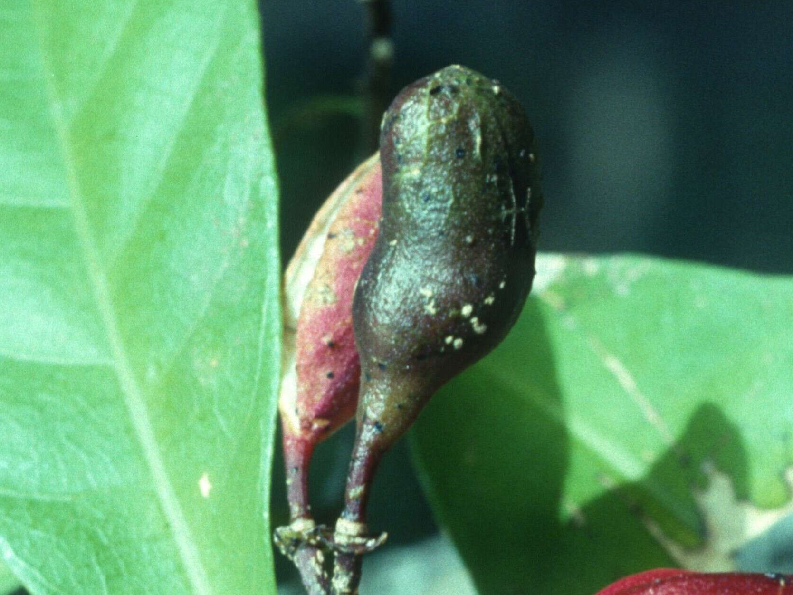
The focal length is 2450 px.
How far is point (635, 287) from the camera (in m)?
0.24
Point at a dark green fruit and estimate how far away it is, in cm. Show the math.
Pixel: (443, 250)
Edge pixels: (357, 519), (489, 78)
Size in the image = sqrt((489 - 357)**2 + (519 - 78)**2) = 460 px
Actual size ~ 3.6 cm
Depth = focal length * actual size / size in the image = 2450 * 3.6 / 460 = 19.2 cm
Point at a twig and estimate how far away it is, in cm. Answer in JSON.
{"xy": [375, 50], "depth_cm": 24.7}
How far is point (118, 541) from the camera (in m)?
0.21
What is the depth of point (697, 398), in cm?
23.9
